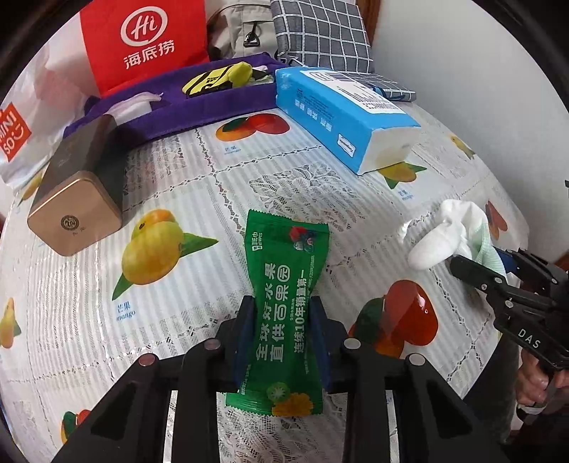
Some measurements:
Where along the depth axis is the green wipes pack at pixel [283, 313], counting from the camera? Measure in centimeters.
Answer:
11.5 centimetres
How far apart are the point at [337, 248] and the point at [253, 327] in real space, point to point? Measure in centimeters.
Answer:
8.1 centimetres
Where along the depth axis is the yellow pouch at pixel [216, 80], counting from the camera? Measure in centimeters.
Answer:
22.9 centimetres
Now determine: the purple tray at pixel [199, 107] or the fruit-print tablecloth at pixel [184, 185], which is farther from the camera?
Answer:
the purple tray
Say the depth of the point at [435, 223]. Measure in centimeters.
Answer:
15.5 centimetres
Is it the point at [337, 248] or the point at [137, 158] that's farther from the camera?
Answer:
the point at [137, 158]
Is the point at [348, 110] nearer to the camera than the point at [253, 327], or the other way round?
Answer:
the point at [253, 327]
